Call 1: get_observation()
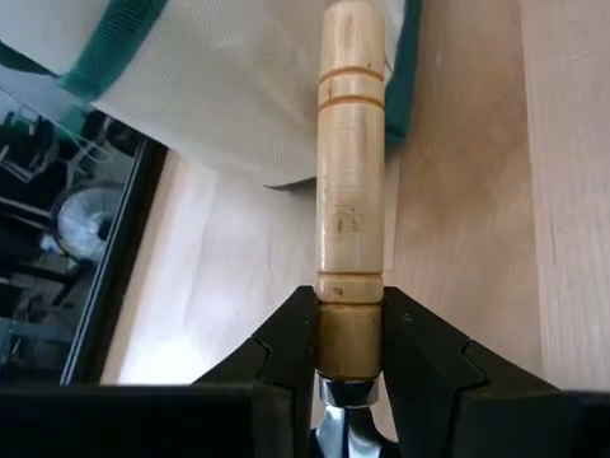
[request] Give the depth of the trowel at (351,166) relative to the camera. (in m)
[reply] Maybe 0.098 meters.
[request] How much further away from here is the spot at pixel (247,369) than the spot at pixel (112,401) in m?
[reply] Roughly 0.028 meters farther from the camera.
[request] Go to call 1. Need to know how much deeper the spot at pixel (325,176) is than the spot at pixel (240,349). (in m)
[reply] It's 0.030 meters farther away.
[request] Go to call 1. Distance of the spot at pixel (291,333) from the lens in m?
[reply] 0.076 meters, roughly.
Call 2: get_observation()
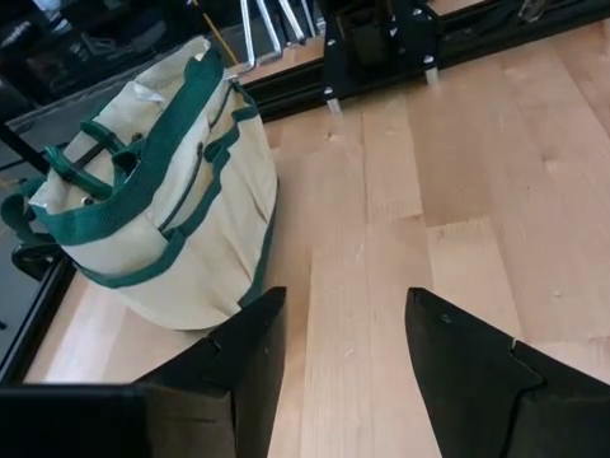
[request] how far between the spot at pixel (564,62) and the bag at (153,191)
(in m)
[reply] The distance is about 0.377 meters.
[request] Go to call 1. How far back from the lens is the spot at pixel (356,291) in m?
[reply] 0.093 meters, roughly.
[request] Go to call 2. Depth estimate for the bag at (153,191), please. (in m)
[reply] Maybe 0.243 meters.
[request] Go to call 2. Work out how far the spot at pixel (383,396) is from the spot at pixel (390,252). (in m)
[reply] It's about 0.109 meters.
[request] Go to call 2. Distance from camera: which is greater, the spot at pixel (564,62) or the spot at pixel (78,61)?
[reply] It would be the spot at pixel (78,61).
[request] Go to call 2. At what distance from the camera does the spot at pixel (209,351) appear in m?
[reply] 0.069 meters.
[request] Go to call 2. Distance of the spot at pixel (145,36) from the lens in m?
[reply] Estimated at 2.428 meters.
